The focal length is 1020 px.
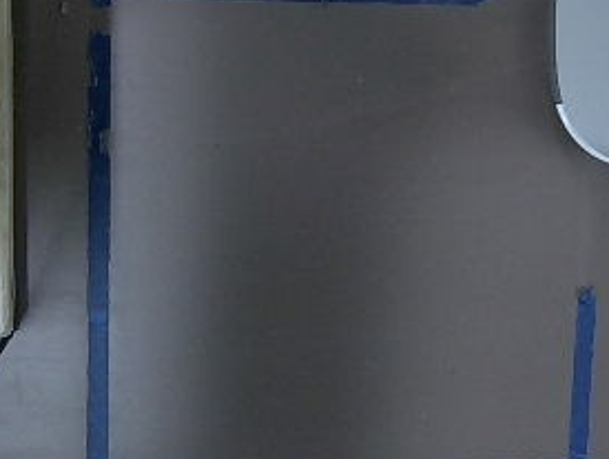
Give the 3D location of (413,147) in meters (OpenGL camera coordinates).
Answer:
(0.052, 0.039, -0.488)

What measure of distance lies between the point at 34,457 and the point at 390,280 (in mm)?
191

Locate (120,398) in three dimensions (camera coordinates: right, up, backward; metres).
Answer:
(-0.088, -0.080, -0.501)

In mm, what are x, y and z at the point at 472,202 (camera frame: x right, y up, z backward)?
(82, 13, -496)

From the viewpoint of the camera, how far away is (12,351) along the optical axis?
491 millimetres

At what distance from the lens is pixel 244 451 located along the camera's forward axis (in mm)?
513

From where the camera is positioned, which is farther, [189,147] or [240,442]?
[240,442]

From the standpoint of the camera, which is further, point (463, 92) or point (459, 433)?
point (459, 433)

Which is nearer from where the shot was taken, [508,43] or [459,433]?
[508,43]

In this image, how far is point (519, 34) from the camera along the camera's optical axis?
481 mm

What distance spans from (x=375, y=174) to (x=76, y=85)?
5.71 inches

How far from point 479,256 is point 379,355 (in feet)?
0.228

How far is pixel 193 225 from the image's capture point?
0.487m

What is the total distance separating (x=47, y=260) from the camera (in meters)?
0.484

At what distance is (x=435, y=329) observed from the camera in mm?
508

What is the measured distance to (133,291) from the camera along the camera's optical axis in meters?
0.491

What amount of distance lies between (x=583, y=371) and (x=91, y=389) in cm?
24.3

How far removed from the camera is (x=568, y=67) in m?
0.464

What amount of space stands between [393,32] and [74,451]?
9.92 inches

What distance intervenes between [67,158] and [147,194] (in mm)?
40

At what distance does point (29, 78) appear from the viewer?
465 mm
